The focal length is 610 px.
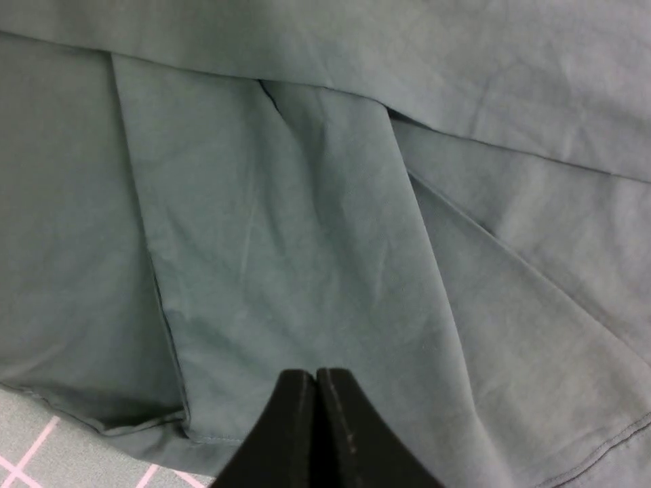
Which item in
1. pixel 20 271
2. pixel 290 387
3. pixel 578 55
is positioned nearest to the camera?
pixel 290 387

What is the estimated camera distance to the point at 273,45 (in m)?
0.302

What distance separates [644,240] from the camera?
0.307m

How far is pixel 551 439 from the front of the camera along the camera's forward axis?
0.948 ft

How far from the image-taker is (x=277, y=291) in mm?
286

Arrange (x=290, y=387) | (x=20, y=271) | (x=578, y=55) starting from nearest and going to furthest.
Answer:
(x=290, y=387) → (x=20, y=271) → (x=578, y=55)

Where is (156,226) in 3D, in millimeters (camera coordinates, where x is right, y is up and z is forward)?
(-79, 8, 286)

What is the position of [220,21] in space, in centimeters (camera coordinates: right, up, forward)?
(-5.1, 10.9, 30.1)

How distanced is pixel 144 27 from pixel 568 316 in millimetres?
246

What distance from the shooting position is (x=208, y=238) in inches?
11.28

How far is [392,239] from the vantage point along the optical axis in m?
0.288

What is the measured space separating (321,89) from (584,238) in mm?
146

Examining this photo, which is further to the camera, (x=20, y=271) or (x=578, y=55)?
(x=578, y=55)

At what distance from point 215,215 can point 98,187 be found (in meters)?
0.057

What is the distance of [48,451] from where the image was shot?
26.9 cm

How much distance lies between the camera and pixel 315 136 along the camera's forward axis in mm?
298

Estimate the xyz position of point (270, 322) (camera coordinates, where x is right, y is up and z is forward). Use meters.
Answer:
(-0.026, -0.037, 0.284)

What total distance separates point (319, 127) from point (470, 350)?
128mm

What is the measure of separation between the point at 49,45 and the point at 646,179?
298mm

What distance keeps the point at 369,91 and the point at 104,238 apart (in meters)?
0.146

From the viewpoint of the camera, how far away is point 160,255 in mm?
284
